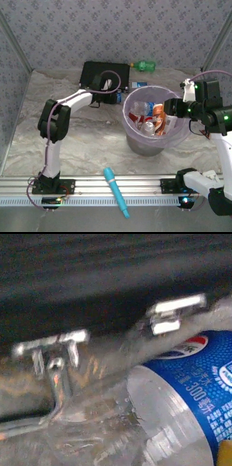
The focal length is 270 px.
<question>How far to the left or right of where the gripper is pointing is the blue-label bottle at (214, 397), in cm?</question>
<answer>Maybe 3.8 centimetres right.</answer>
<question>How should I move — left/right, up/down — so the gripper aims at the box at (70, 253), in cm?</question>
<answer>1.1 centimetres left and 6.4 centimetres up, roughly.</answer>
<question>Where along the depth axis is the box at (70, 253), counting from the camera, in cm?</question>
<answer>Somewhere near 8.6 centimetres.</answer>
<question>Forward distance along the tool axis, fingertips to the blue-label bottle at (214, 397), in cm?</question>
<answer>Around 1.0 centimetres forward.</answer>
